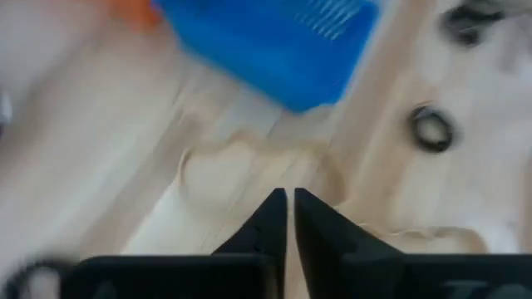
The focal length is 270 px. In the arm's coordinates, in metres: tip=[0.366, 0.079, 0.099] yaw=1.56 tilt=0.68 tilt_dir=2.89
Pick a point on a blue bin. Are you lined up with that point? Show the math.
Blue bin: at (287, 42)
Going straight down, the gripper lands at: (254, 218)
Offset right in the picture ≈ 0.029 m
Offset up in the picture ≈ 0.169 m
Picture right, in the arm's axes = (cos(yaw), sin(yaw)) = (cos(1.56), sin(1.56)) = (0.011, 1.000)
Picture up, in the arm's axes = (-sin(yaw), cos(yaw)) = (-1.000, 0.011)
Move = offset right * picture right + offset up * picture up = 0.029 * (0.011, 1.000) + 0.169 * (-1.000, 0.011) = (-0.169, 0.031) m
New position = tip + move = (0.366, 0.079) + (-0.169, 0.031) = (0.197, 0.110) m
Length of the move = sqrt((-0.169)^2 + 0.031^2) = 0.172 m
Lined up (within 0.02 m)? 0.172 >= 0.02, so no
